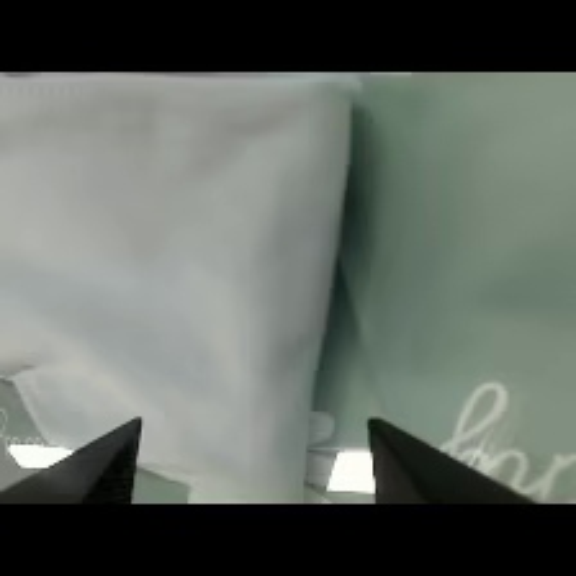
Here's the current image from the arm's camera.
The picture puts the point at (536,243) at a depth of 15.2 cm.
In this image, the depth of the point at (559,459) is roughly 17.2 cm.
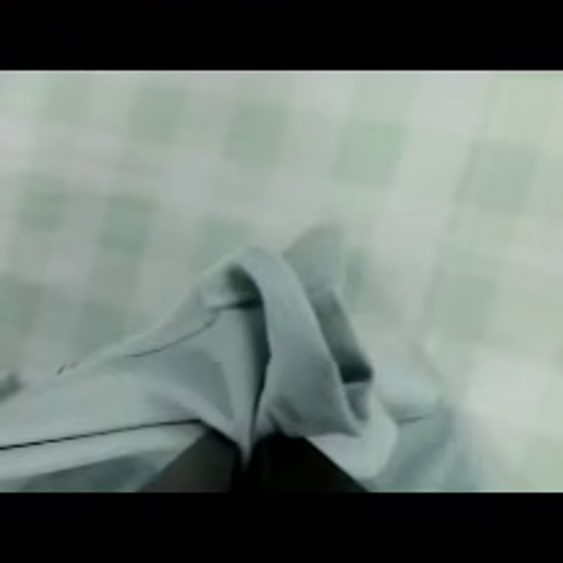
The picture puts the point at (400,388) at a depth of 36.6 cm.
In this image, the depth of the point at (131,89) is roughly 43.5 cm.
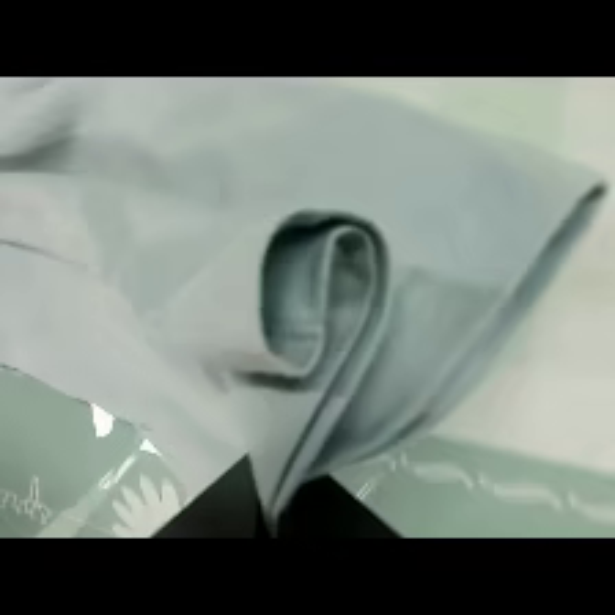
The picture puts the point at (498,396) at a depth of 25.4 cm.
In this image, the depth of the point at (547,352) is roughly 24.0 cm.
